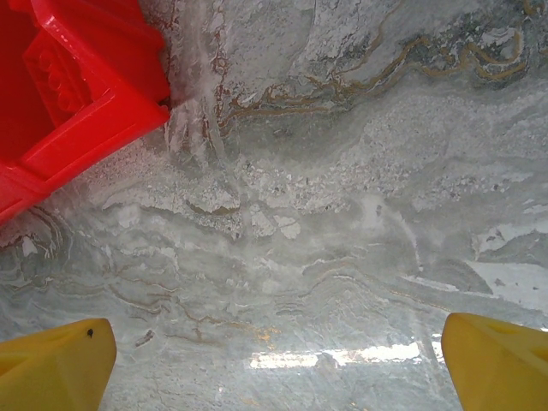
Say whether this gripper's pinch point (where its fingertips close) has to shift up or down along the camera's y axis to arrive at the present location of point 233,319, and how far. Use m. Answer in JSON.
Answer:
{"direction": "down", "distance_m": 0.037}

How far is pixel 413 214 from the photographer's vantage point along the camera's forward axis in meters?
0.16

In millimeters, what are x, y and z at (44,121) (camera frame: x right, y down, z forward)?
(-157, -58, 226)

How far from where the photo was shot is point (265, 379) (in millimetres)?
206

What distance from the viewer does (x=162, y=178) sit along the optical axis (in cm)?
22.4

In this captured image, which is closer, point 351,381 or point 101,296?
point 351,381

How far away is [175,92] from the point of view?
21.1cm

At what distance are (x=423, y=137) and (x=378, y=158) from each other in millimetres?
22

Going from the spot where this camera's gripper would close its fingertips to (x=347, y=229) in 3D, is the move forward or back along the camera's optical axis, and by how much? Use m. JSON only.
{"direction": "forward", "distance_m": 0.081}

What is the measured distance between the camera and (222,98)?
198 mm

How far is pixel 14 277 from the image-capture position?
314mm

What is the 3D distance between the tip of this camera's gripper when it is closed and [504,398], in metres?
0.05

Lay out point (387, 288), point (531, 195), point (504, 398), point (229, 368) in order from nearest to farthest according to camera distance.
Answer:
point (504, 398) → point (531, 195) → point (387, 288) → point (229, 368)

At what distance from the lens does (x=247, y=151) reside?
0.19 metres

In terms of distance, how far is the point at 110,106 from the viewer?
17.5 centimetres

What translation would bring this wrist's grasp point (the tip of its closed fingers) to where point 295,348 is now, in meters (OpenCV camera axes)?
(0.011, 0.048, 0.102)

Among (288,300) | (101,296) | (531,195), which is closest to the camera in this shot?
(531,195)

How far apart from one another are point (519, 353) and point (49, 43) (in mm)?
284

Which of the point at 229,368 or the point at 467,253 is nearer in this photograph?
the point at 467,253

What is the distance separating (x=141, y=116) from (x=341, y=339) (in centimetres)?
16.3

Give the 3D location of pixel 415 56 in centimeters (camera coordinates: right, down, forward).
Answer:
(6.4, -6.8, 15.2)

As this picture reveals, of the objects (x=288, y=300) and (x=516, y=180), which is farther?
(x=288, y=300)

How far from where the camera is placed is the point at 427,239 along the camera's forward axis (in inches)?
6.23

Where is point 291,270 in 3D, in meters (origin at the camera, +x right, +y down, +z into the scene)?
(0.009, 0.037, 0.191)

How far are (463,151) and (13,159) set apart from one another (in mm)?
255

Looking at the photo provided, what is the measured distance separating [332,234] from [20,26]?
253mm

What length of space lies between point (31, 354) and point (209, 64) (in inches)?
6.83
